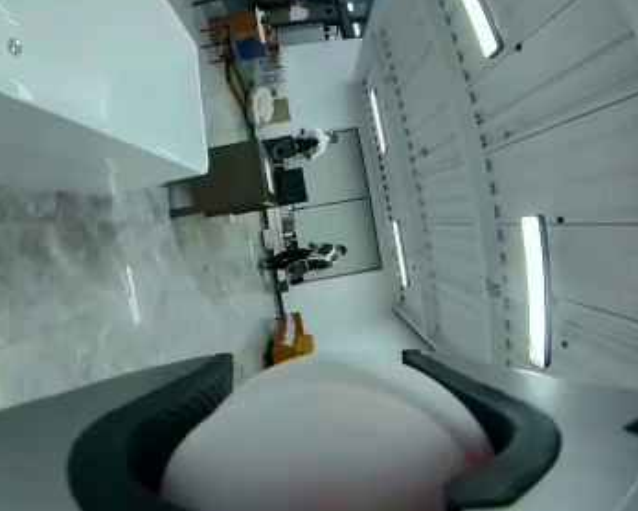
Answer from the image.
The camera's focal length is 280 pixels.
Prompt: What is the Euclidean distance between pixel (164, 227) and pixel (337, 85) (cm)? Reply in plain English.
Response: The distance of pixel (164, 227) from pixel (337, 85) is about 429.5 cm.

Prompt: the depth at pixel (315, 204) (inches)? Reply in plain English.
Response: Relative to the camera, pixel (315, 204) sits at a depth of 198.0 in.

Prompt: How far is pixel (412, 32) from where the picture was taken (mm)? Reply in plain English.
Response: Along the camera's viewing axis, pixel (412, 32) is 2924 mm out.

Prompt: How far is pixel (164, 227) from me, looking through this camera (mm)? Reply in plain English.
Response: In camera coordinates, pixel (164, 227) has a depth of 1796 mm.

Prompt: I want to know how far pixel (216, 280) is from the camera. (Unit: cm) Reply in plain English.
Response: The camera sees pixel (216, 280) at a depth of 268.7 cm.

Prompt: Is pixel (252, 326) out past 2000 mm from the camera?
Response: yes

